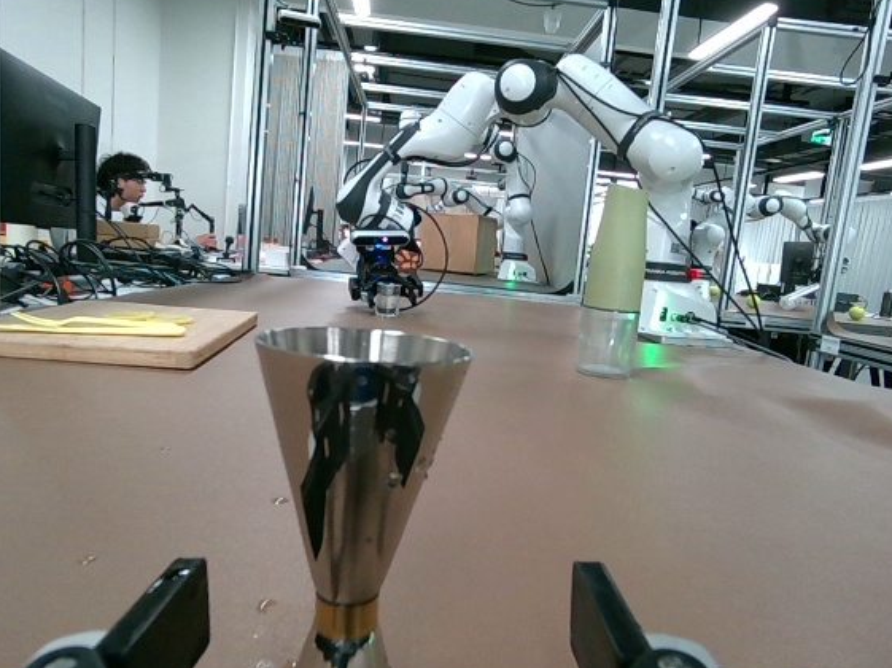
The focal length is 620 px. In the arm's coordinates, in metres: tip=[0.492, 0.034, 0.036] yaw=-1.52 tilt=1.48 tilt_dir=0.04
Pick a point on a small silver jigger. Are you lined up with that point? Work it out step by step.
Small silver jigger: pixel (360, 396)
Where the gripper would land if lowered straight down: (387, 644)
Gap right in the picture ~ -0.009 m
Gap up in the picture ~ -0.025 m (as if seen from straight overhead; perspective puts the point's pixel above the landing spot)
Picture right, in the arm's axes = (cos(yaw), sin(yaw)) = (cos(-1.52), sin(-1.52)) = (0.051, -0.999)
Picture up, in the arm's axes = (-sin(yaw), cos(yaw)) = (0.999, 0.051)
Move = gap right * picture right + gap up * picture up = -0.009 * (0.051, -0.999) + (-0.025) * (0.999, 0.051) = (-0.025, 0.008) m
Target = tip + move = (0.492, 0.034) + (-0.025, 0.008) = (0.467, 0.042) m
Distance to move = sqrt((-0.025)**2 + 0.008**2) = 0.026 m
Lined up (within 0.02 m)? 0.026 >= 0.02, so no
